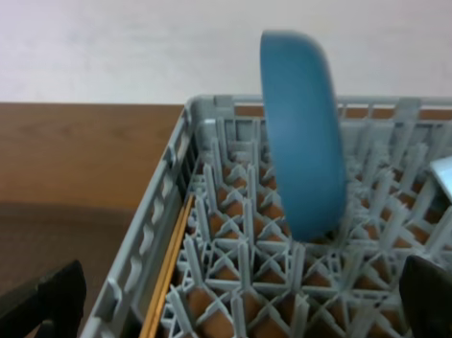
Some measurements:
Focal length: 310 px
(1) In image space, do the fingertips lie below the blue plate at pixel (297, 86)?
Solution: Yes.
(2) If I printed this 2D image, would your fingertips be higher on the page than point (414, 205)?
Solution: No.
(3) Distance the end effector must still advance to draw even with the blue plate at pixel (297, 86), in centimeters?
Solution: The blue plate at pixel (297, 86) is 15.3 cm ahead.
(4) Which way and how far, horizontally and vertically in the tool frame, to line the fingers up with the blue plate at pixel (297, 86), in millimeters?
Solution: To line the gripper up with the blue plate at pixel (297, 86) in its own frame, it should move 38 mm right and 34 mm up.
